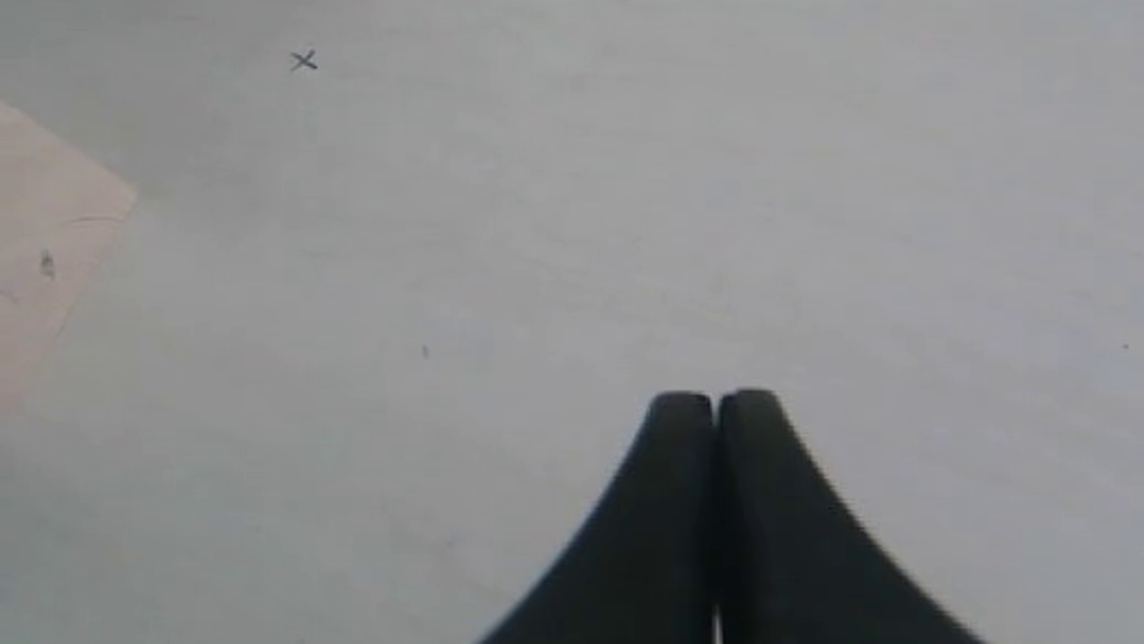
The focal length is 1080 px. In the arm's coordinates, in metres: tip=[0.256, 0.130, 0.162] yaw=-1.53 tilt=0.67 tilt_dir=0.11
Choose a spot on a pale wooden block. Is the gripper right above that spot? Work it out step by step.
Pale wooden block: pixel (67, 208)
Where the gripper would land: (724, 501)
Gap right in the image: about -0.185 m
Gap up in the image: about 0.078 m
Image right, in the arm's axes = (cos(yaw), sin(yaw)) = (cos(-1.53), sin(-1.53)) = (0.041, -0.999)
Image up, in the arm's axes = (-sin(yaw), cos(yaw)) = (0.999, 0.041)
Move = gap right * image right + gap up * image up = -0.185 * (0.041, -0.999) + 0.078 * (0.999, 0.041) = (0.070, 0.188) m
Goal = tip + move = (0.256, 0.130) + (0.070, 0.188) = (0.326, 0.318) m
Length of the move = sqrt(0.070^2 + 0.188^2) = 0.201 m
Lined up (within 0.02 m)? 0.201 >= 0.02, so no
